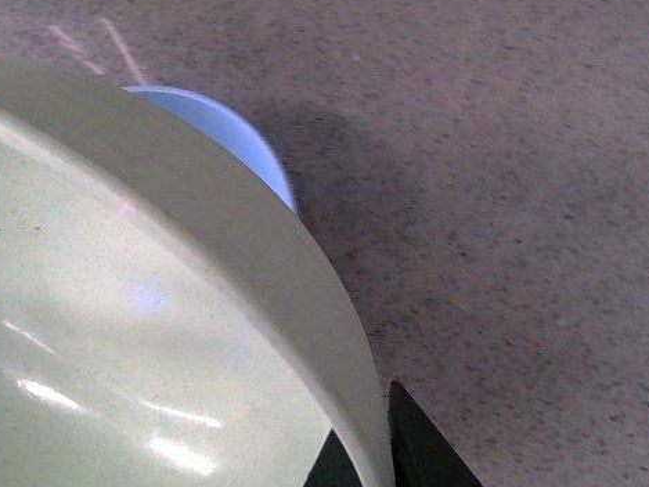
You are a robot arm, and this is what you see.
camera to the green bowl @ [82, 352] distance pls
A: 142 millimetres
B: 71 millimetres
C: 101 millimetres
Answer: A
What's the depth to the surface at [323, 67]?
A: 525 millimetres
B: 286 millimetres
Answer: B
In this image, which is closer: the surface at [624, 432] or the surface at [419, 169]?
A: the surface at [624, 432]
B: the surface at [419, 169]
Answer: A
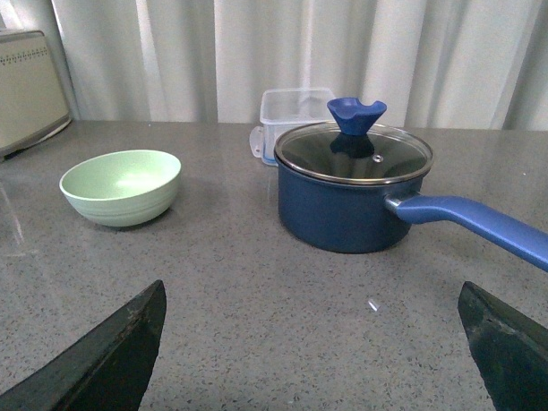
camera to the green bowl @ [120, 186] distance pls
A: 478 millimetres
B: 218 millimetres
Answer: A
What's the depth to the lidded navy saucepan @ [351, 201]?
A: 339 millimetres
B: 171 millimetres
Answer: A
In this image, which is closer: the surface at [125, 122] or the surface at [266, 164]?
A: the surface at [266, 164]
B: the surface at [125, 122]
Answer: A
